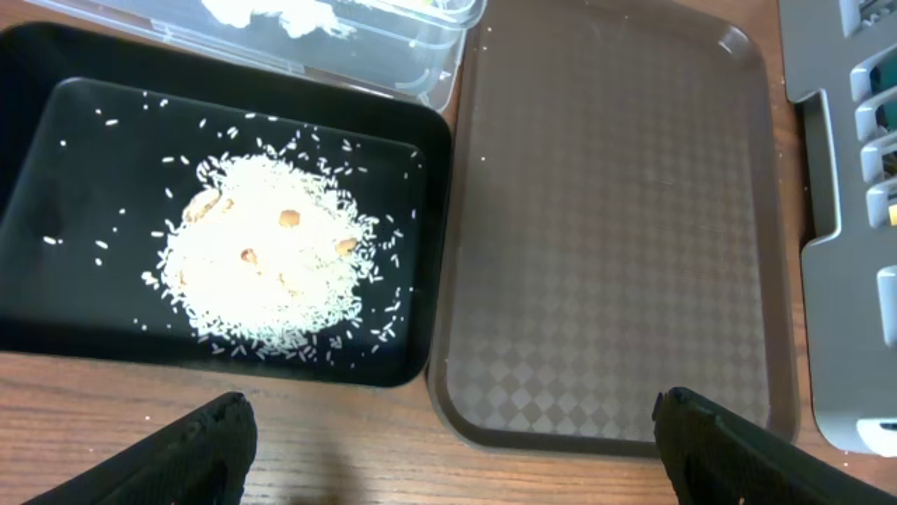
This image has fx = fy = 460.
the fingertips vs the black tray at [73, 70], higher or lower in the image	lower
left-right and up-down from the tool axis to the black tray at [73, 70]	9.7 inches to the left / 2.0 inches up
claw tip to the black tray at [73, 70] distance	13.7 inches
